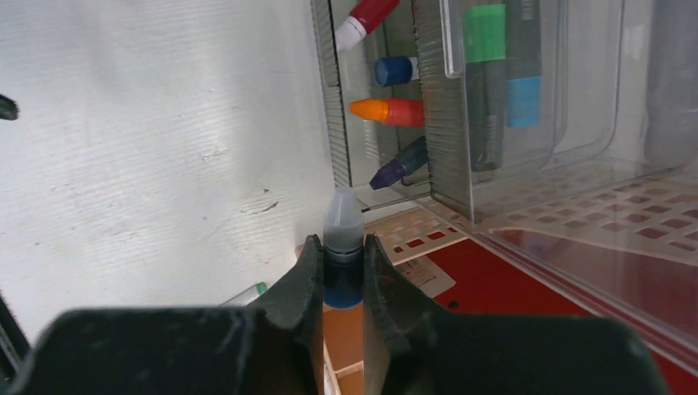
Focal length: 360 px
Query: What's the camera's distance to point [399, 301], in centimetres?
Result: 7.9
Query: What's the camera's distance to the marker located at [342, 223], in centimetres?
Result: 12.9
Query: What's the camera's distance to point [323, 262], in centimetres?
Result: 10.8
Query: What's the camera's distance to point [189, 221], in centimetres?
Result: 32.2
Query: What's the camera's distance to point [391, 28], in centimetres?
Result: 31.5
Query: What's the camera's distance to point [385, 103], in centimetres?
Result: 26.4
